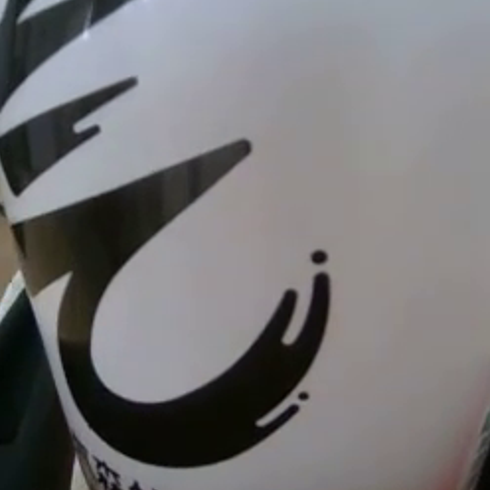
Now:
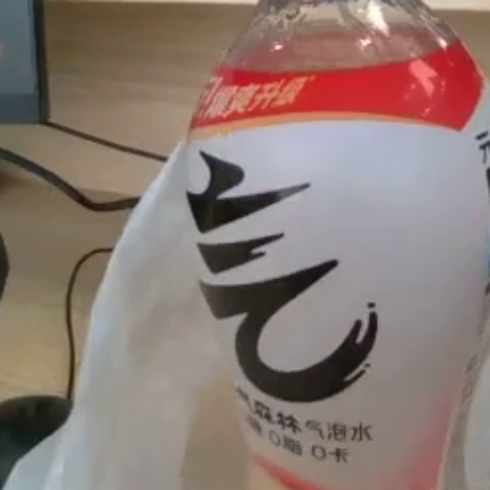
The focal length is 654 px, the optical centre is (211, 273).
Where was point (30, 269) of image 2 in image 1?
out of view
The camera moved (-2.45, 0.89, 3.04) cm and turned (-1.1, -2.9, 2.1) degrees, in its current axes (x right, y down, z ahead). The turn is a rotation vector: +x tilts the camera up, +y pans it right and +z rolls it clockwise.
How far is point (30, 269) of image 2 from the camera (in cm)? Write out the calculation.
In image 1: out of view, so can't triangulate
Depth by eye ≈ 41.7 cm
